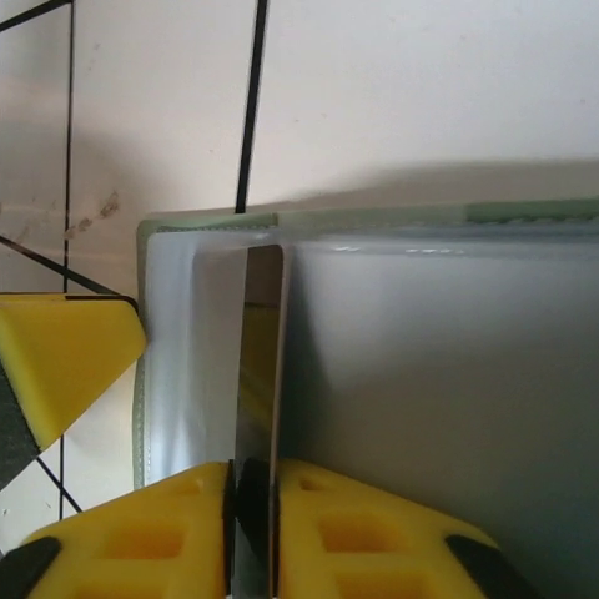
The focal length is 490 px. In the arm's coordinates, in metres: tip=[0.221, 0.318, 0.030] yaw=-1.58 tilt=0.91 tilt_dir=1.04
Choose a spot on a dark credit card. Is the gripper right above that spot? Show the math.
Dark credit card: pixel (257, 361)
Spot straight below the gripper: (251, 486)
Gap right in the picture ≈ -0.009 m
Gap up in the picture ≈ 0.021 m
Picture right, in the arm's axes = (cos(yaw), sin(yaw)) = (cos(-1.58), sin(-1.58)) = (-0.009, -1.000)
Picture up, in the arm's axes = (-sin(yaw), cos(yaw)) = (1.000, -0.009)
Move = gap right × picture right + gap up × picture up = -0.009 × (-0.009, -1.000) + 0.021 × (1.000, -0.009) = (0.021, 0.009) m
Goal = tip + move = (0.221, 0.318) + (0.021, 0.009) = (0.242, 0.327) m
Length of the move = √(0.021² + 0.009²) = 0.023 m
Lined up (within 0.02 m)? 0.023 ≥ 0.02, so no
